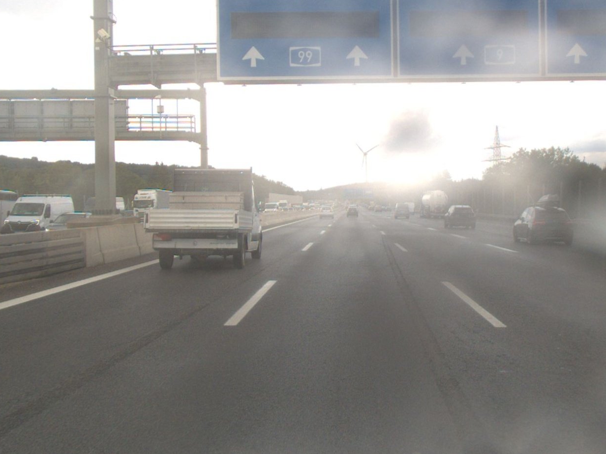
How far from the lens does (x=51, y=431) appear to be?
5.59m

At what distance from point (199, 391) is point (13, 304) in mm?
7080

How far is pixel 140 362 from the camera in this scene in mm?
8033

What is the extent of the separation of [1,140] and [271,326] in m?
42.4

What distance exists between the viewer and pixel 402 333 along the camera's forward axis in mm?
9782

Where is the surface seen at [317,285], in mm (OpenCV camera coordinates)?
(285, 1090, 15675)

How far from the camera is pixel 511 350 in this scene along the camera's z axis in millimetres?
8542

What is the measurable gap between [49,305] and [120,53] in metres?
17.4

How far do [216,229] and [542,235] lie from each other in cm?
1796

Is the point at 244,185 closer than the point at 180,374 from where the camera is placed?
No

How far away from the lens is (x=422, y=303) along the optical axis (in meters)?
12.7

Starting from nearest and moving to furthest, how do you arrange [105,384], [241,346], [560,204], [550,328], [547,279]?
[105,384], [241,346], [550,328], [547,279], [560,204]

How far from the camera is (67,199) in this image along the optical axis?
5065 cm

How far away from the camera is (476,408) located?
6.11 m

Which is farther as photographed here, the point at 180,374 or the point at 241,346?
the point at 241,346

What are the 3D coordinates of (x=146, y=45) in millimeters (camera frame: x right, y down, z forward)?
(-5147, -5729, 26592)

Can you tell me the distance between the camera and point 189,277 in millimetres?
16590

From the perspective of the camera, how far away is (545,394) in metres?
6.42

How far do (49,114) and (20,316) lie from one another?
4076 cm

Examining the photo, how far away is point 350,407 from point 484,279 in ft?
37.0

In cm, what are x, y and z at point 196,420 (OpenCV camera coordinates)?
(-76, 132, 582)

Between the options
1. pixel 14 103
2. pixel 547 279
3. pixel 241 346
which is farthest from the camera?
pixel 14 103

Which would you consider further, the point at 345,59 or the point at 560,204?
the point at 560,204
